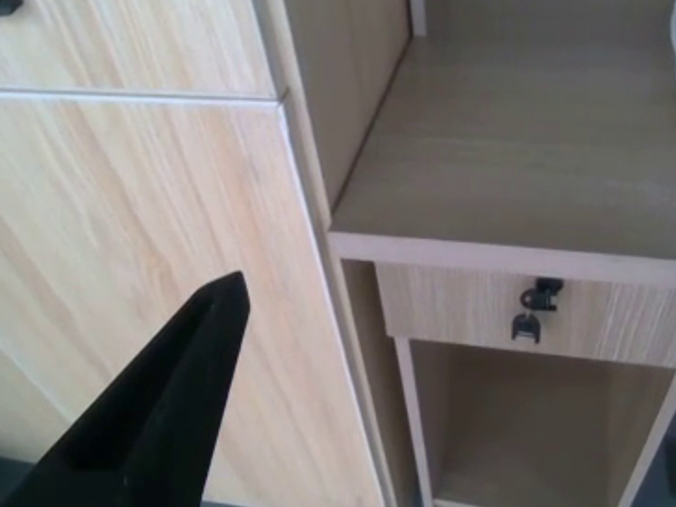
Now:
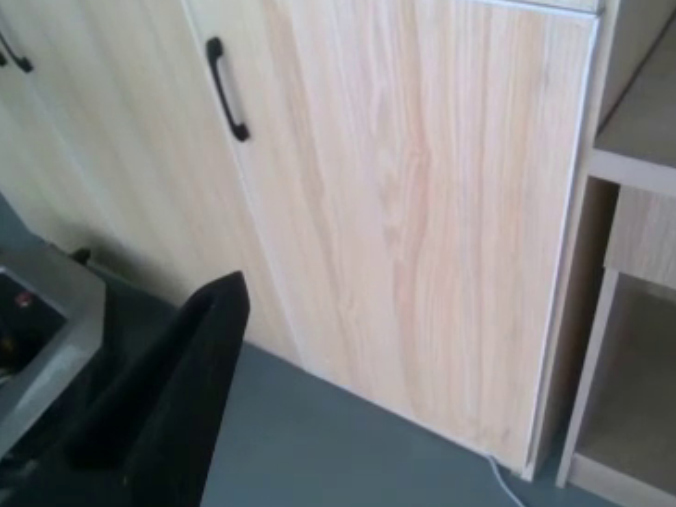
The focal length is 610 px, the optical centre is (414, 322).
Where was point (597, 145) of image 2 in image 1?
[333, 226]
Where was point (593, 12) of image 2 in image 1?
[273, 98]
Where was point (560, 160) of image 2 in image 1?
[301, 247]
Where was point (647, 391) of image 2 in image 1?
[492, 413]
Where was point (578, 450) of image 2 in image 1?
[437, 496]
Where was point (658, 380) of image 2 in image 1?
[500, 399]
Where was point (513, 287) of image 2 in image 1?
[308, 372]
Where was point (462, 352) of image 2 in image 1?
[284, 439]
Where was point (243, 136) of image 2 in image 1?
out of view
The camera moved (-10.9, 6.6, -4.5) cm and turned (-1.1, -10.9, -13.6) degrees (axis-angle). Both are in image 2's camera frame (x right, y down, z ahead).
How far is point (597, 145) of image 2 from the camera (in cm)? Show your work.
In image 1: (333, 226)
Lens distortion: small
With the camera's turn undone = (333, 226) rotated by (1.1, 10.9, 13.6) degrees = (475, 212)
Parallax in x = 475 - 597 = -122 px
Pixels from centre = 475 - 414 = 61 px
Depth = (focal length * move right - pixels from centre * move ahead) / parallax = (610 * (-10.9) - 61 * (-4.5)) / (-122) = (-6649 - (-274.5)) / (-122) = -6374.5 / (-122) = 52.2 cm
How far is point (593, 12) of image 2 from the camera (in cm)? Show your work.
In image 1: (273, 98)
Lens distortion: small
With the camera's turn undone = (273, 98) rotated by (1.1, 10.9, 13.6) degrees = (447, 76)
Parallax in x = 447 - 593 = -146 px
Pixels from centre = 447 - 414 = 33 px
Depth = (focal length * move right - pixels from centre * move ahead) / parallax = (610 * (-10.9) - 33 * (-4.5)) / (-146) = (-6649 - (-148.5)) / (-146) = -6500.5 / (-146) = 44.5 cm
